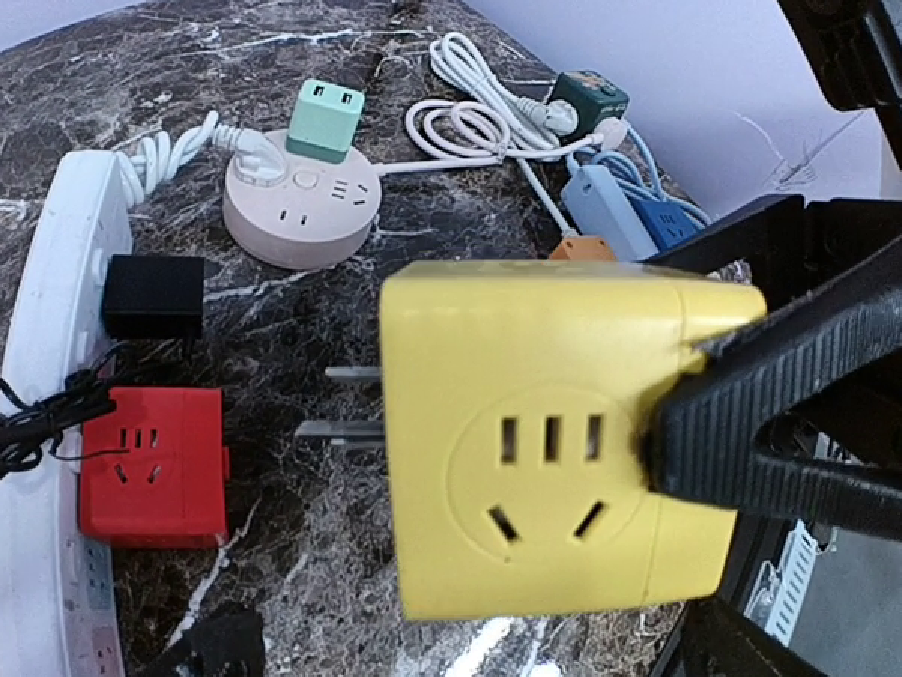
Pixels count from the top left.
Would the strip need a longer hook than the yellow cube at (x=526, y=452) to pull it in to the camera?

yes

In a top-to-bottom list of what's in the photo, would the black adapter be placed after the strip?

no

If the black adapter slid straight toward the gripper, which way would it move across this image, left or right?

right

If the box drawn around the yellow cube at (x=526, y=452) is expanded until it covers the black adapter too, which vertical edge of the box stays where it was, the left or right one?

right

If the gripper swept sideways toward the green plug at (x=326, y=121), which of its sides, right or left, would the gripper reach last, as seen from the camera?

left

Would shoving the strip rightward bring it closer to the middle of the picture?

yes

